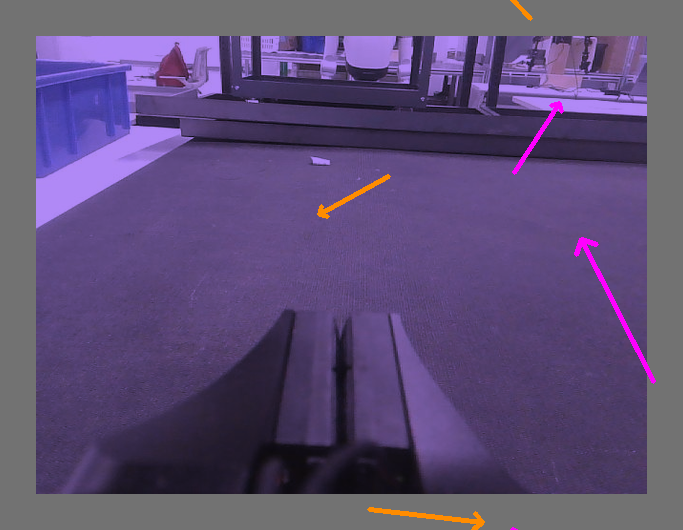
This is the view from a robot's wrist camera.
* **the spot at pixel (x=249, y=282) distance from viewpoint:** 44 centimeters
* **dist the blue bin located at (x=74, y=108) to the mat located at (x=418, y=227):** 63 centimeters
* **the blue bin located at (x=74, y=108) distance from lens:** 81 centimeters
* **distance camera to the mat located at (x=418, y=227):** 59 centimeters
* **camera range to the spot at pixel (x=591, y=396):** 32 centimeters
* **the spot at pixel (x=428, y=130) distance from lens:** 96 centimeters
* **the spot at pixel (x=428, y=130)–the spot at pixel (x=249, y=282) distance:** 65 centimeters
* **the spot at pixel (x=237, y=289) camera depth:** 43 centimeters
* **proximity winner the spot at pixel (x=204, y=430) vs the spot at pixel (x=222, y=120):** the spot at pixel (x=204, y=430)
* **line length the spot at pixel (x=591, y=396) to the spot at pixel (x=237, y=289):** 29 centimeters
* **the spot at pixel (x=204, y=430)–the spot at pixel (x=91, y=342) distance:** 32 centimeters
